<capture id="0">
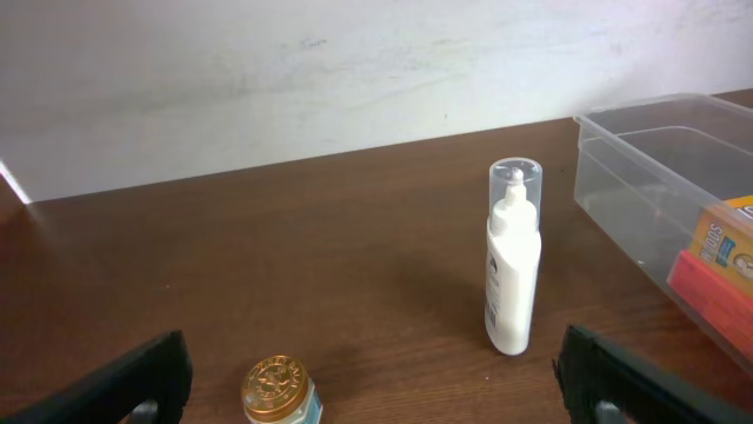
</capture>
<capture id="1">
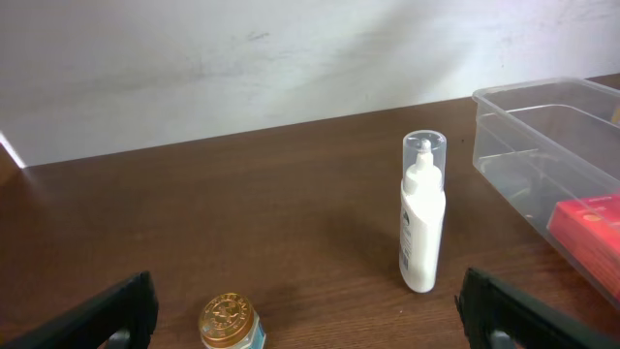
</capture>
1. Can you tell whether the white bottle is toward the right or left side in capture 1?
Right.
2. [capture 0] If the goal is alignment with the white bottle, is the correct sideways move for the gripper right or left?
Right.
